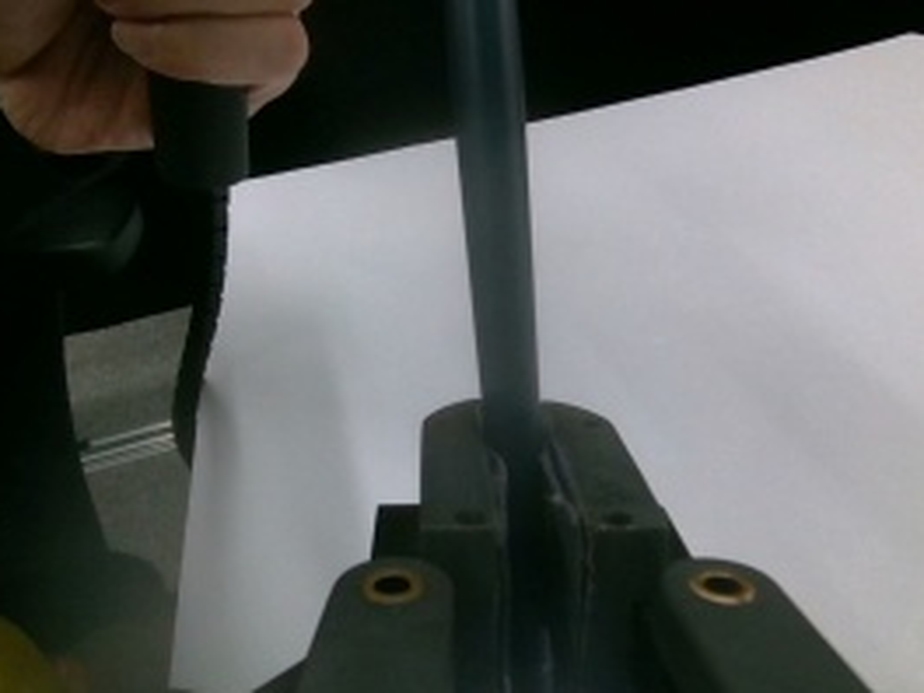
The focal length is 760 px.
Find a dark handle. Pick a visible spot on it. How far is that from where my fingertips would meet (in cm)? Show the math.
Where the fingertips would meet: pixel (503, 475), depth ≈ 11.2 cm
Dark handle: pixel (201, 113), depth ≈ 17.9 cm
Forward = object depth − fingertip depth = 17.9 − 11.2 = 6.7 cm
Right of the fingertips ≈ -6.6 cm
Down from the fingertips ≈ -8.1 cm
Straight-line distance = √(forward² + right² + down²) = √(6.7² + (-6.6)² + (-8.1)²) = 12.4 cm
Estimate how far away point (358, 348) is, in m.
0.337
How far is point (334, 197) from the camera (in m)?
0.470
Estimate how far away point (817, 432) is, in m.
0.254
